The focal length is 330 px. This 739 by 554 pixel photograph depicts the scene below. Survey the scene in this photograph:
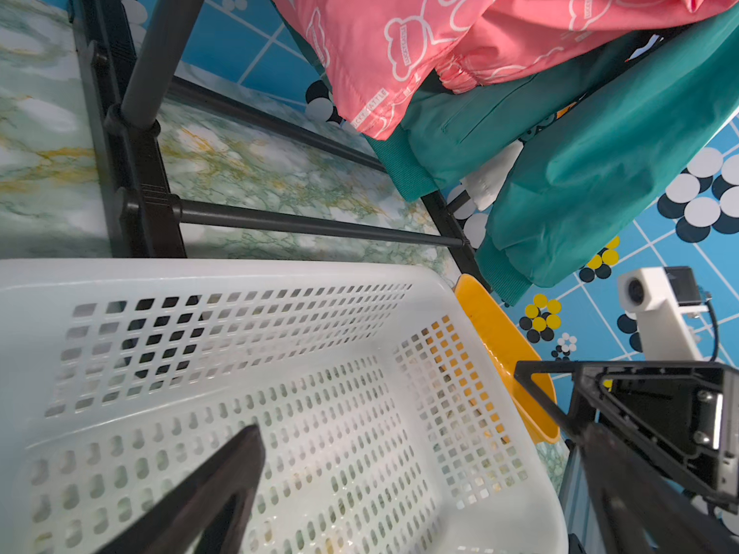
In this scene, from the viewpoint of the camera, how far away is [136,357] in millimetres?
202

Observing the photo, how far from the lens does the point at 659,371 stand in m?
0.171

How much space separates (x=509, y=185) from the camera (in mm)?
275

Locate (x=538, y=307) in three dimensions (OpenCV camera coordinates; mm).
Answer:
(364, 61, 655)

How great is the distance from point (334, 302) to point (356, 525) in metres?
0.170

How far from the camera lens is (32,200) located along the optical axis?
0.254 m

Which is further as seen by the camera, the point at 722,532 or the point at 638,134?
the point at 638,134

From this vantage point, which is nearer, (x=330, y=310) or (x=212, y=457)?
(x=212, y=457)

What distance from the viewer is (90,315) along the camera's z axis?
0.163 m

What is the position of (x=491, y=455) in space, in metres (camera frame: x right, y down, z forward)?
(0.123, 0.165, 0.316)

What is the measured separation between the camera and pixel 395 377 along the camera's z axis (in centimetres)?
38.1

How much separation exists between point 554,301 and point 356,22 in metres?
0.624

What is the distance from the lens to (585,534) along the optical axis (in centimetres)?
47.1

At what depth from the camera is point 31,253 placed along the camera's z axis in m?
0.239

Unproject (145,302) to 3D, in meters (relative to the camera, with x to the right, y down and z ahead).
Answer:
(-0.109, 0.011, 0.181)

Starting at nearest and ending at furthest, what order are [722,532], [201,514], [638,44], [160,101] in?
[722,532]
[201,514]
[638,44]
[160,101]

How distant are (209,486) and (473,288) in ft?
1.642

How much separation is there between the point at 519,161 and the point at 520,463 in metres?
0.266

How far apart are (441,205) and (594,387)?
59.1 centimetres

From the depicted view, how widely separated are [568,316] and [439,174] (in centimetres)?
48.4

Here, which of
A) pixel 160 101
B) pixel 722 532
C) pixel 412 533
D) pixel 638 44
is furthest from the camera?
pixel 412 533

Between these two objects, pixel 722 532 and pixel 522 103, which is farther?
pixel 522 103

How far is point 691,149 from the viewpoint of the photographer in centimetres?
19.7
